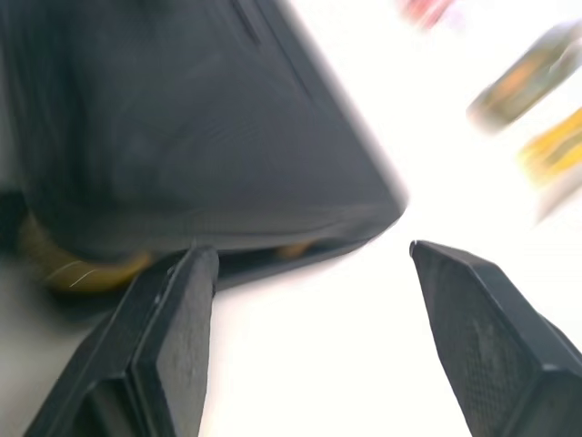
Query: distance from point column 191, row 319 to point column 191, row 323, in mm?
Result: 1
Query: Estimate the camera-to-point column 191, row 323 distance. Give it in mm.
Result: 72
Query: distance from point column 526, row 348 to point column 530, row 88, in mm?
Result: 527
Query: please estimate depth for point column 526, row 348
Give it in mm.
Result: 56
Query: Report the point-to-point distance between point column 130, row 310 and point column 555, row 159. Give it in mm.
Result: 589
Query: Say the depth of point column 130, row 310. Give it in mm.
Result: 64
